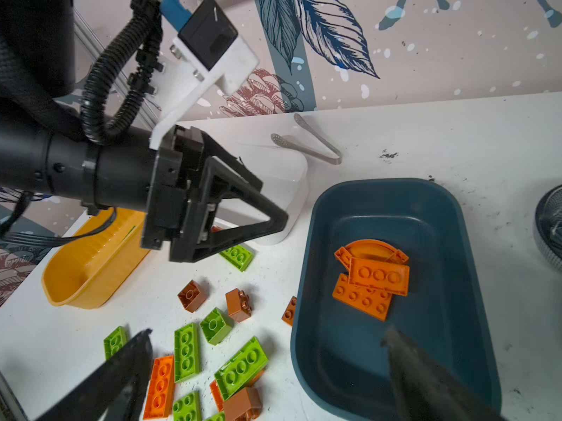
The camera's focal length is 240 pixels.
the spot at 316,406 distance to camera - 0.26 meters.
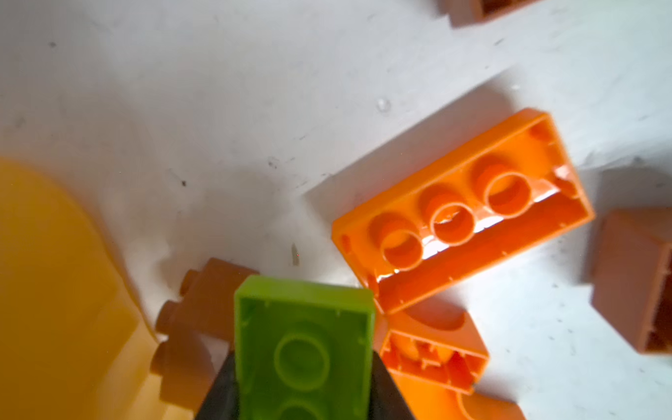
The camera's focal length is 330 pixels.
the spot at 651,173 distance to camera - 0.11 meters.
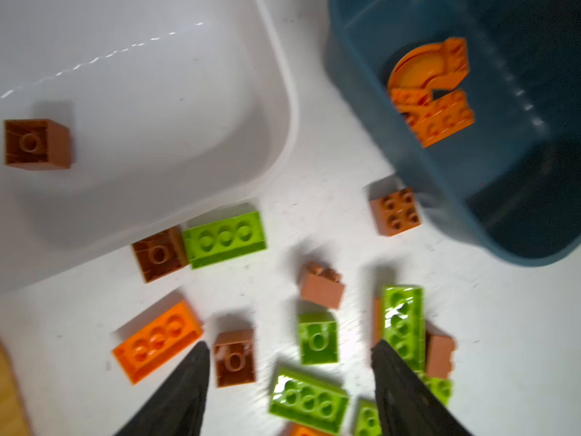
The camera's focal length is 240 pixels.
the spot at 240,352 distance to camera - 0.20 meters.
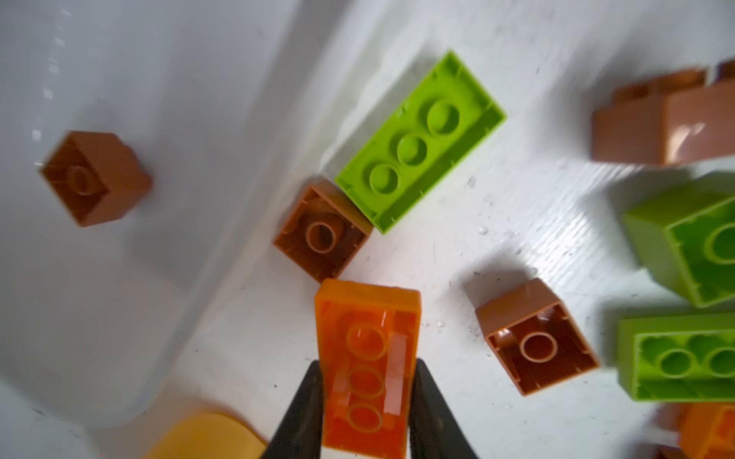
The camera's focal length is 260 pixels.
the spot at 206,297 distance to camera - 0.16 meters.
